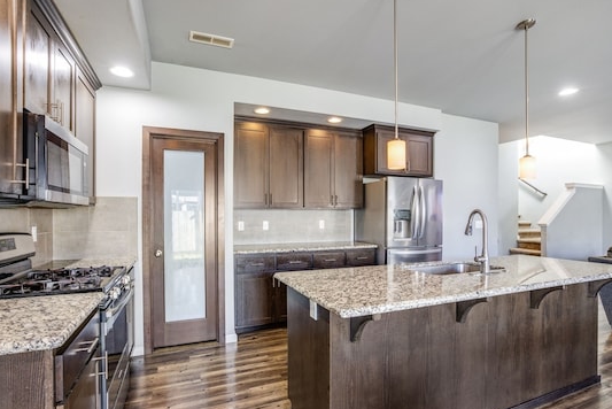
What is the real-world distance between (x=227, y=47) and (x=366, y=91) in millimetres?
1692

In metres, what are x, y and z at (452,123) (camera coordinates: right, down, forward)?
(2.14, -1.17, 4.96)

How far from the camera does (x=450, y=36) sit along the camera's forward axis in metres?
2.80

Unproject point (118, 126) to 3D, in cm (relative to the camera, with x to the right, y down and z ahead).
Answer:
(-165, -68, 305)

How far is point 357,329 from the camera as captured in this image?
1555 mm

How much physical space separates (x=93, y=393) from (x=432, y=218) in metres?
3.82

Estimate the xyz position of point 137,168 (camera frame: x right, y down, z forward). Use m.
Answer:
(-1.52, -0.32, 3.08)

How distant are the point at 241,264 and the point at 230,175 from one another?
0.94m

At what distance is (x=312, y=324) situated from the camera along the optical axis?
175 centimetres

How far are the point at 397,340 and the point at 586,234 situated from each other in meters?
7.30

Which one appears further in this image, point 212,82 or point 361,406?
point 212,82

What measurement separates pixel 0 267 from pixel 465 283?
2.52 metres

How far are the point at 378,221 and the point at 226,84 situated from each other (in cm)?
229

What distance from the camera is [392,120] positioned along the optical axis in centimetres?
424

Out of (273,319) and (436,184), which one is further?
(436,184)

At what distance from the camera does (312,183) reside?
4160mm

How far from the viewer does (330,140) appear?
14.1 feet

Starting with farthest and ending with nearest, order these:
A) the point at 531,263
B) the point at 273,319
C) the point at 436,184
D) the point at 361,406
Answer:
the point at 436,184
the point at 273,319
the point at 531,263
the point at 361,406

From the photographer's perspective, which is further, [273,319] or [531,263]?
[273,319]

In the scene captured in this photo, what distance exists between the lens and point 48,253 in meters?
2.72

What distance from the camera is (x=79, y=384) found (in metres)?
1.27

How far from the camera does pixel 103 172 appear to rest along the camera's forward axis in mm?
2998

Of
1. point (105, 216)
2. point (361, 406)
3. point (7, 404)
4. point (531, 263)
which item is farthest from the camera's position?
point (105, 216)
